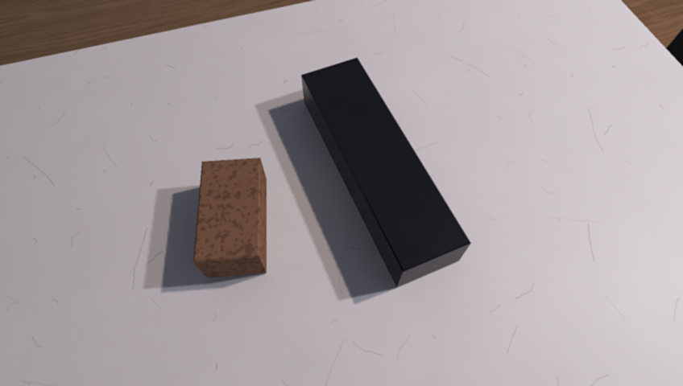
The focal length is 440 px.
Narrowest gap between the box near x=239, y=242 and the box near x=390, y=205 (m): 0.043
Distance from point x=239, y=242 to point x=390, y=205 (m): 0.081
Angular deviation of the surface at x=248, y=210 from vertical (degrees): 90
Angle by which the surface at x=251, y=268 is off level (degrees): 90
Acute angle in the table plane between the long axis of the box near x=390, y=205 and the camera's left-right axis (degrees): 67
